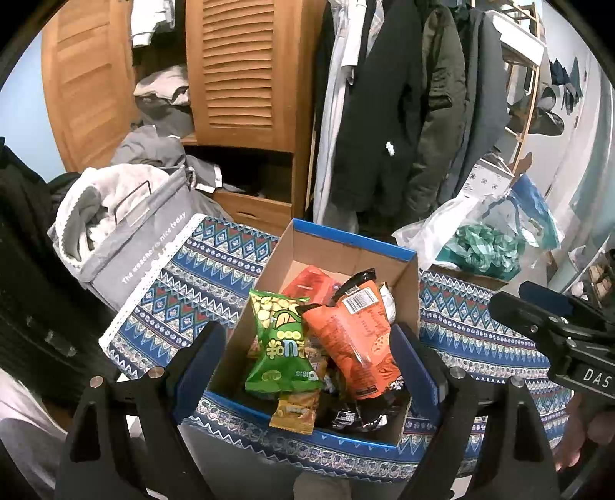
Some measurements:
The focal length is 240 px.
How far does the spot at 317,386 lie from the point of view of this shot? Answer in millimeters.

Around 231 mm

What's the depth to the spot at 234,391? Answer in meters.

Around 0.295 m

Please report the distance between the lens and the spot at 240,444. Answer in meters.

Around 0.251 m

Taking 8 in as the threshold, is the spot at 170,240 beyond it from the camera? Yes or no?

Yes

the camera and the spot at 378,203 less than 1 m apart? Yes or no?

Yes

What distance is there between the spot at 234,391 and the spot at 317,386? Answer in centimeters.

Around 14.4 cm

